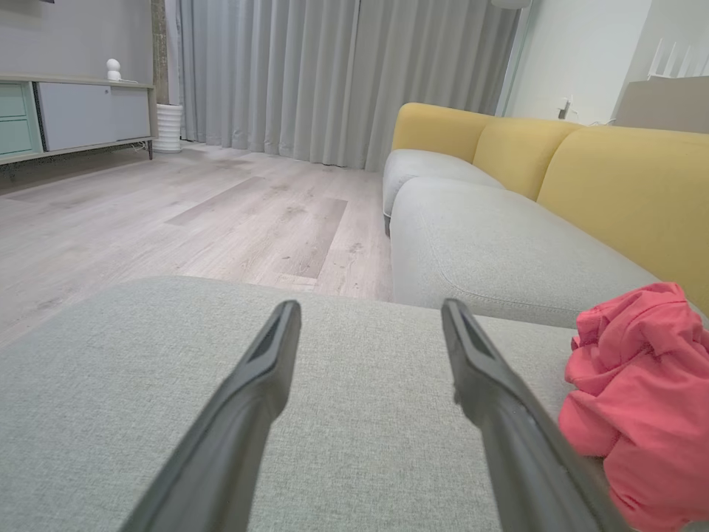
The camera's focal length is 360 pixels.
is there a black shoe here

nope

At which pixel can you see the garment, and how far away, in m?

(x=665, y=406), 0.2 m

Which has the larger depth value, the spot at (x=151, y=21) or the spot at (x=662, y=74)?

the spot at (x=151, y=21)

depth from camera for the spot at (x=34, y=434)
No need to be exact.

about 0.2 m

